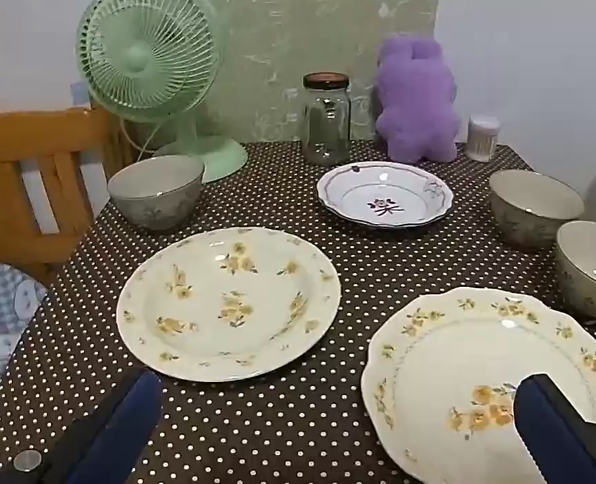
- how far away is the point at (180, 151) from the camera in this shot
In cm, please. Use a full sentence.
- The distance between the lens and the point at (180, 151) is 65.8 centimeters.
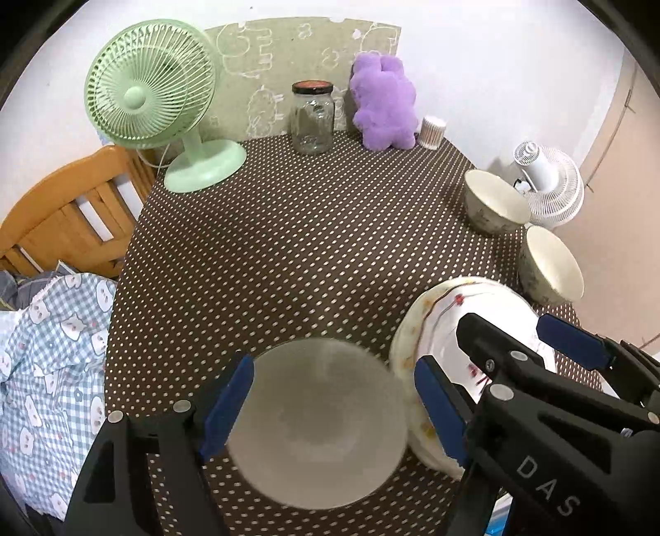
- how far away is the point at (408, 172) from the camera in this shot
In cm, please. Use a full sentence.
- The distance between the lens and the point at (408, 172) is 41.8 centimeters.
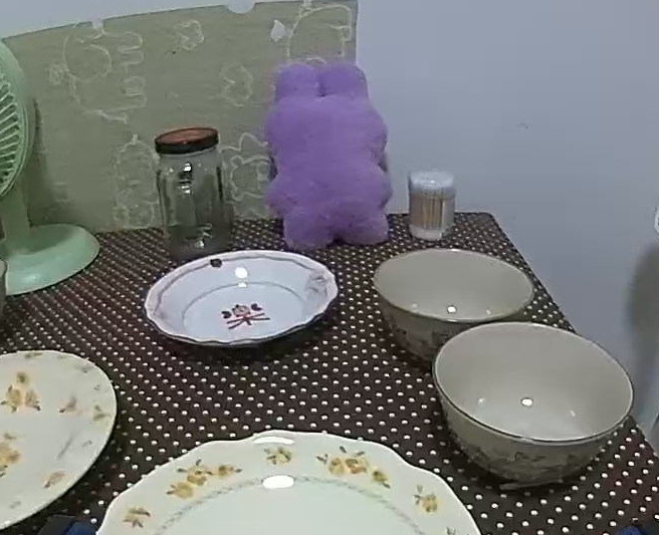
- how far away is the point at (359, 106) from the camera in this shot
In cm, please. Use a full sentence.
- The distance between the lens and the point at (359, 106) is 69.2 centimeters.
